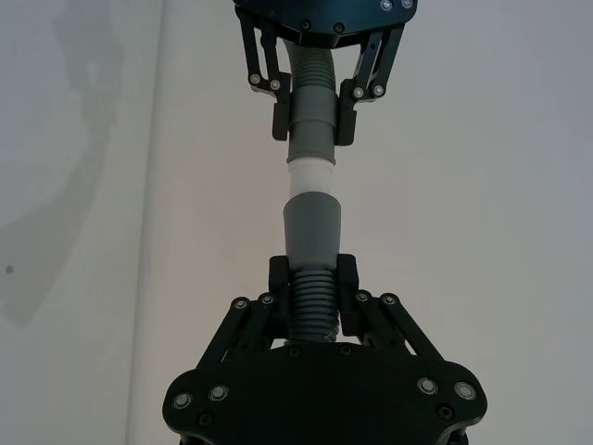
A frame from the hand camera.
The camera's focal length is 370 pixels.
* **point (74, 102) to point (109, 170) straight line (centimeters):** 6.5
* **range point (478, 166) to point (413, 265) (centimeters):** 14.7
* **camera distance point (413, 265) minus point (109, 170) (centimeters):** 8.0
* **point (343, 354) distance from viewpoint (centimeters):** 11.2
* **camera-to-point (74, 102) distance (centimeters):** 30.4
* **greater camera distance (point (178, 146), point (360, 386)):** point (178, 146)
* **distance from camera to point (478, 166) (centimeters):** 44.0
